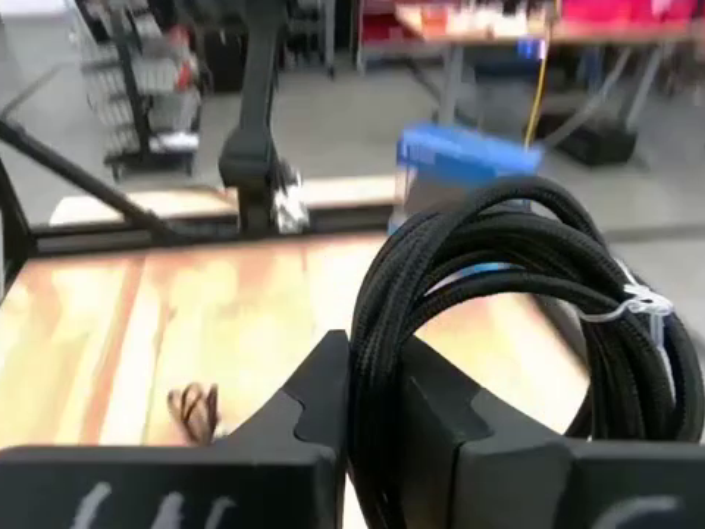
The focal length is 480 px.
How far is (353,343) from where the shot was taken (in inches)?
3.71

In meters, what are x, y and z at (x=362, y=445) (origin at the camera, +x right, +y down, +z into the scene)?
(0.002, 0.034, 0.088)

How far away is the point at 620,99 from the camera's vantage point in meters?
3.50

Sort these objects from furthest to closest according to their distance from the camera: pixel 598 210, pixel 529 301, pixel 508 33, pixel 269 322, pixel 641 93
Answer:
pixel 641 93
pixel 598 210
pixel 508 33
pixel 529 301
pixel 269 322

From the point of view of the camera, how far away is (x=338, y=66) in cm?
435.0

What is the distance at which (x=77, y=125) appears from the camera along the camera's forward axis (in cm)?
306.1

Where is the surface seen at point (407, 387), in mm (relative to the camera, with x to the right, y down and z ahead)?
(9, 20, 78)

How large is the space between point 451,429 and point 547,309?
62.0cm

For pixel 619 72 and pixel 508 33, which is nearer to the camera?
pixel 508 33

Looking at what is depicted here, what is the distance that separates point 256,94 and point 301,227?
0.21 m

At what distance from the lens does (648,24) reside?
239.1 centimetres

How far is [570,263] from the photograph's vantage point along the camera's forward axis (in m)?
0.11

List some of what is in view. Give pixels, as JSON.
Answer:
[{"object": "black braided cable coil", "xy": [530, 315]}]

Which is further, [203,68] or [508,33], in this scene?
[203,68]

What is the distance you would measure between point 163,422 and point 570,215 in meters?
0.47

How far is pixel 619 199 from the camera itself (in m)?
2.58

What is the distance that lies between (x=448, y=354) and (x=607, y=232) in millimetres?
2053

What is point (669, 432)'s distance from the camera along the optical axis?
4.13 inches
